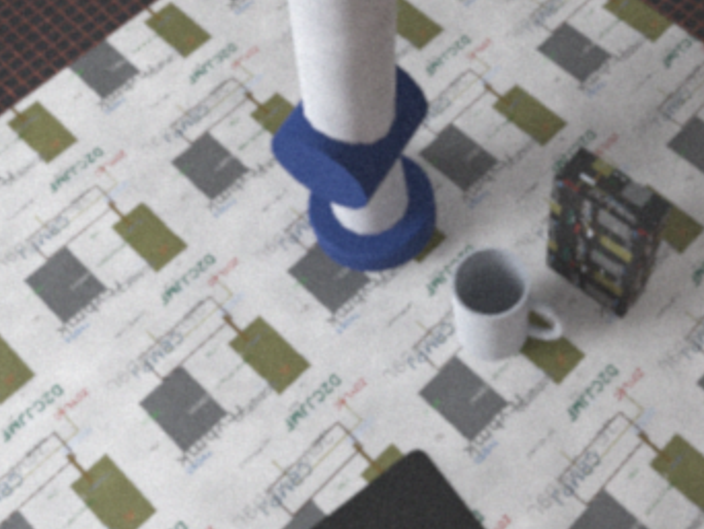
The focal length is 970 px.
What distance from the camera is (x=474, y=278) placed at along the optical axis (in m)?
0.857

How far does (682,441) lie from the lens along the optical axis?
0.822 metres

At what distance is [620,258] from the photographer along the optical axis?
780mm

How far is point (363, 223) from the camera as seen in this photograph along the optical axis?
0.895 metres

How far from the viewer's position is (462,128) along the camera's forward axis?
988mm

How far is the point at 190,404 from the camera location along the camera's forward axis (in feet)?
2.976
